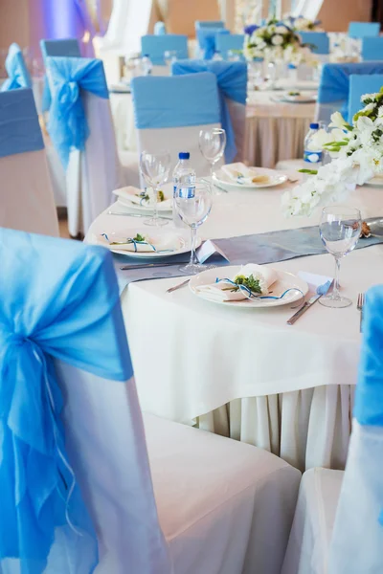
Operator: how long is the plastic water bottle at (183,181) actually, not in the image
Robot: 0.2 meters.
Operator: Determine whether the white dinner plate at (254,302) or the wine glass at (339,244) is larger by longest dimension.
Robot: The white dinner plate.
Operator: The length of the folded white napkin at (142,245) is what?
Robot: 0.2 meters.
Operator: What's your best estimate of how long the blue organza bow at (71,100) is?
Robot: 0.5 meters.
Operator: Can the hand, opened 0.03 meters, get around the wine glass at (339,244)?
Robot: No.
